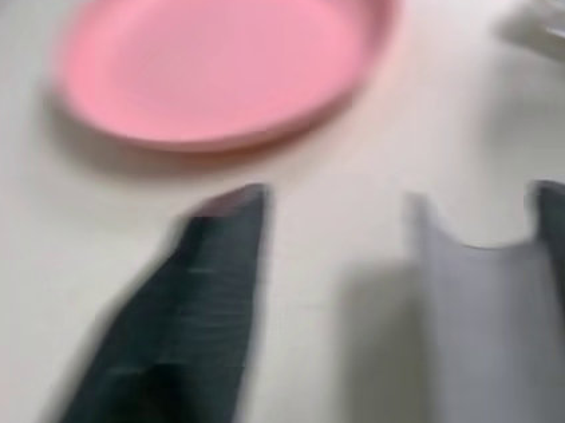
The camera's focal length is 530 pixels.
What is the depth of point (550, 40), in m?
0.28
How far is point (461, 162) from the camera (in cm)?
23.5
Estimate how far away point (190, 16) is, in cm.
33.8
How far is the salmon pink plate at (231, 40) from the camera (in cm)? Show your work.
Real span ≈ 19.1 cm
Edge pixels: (58, 79), (398, 4)
Span in the image = √((398 − 58)² + (79 − 4)²) = 348 px
Distance = focal length × real span ÷ span in the image = 530 × 19.1 ÷ 348 = 29.1 cm
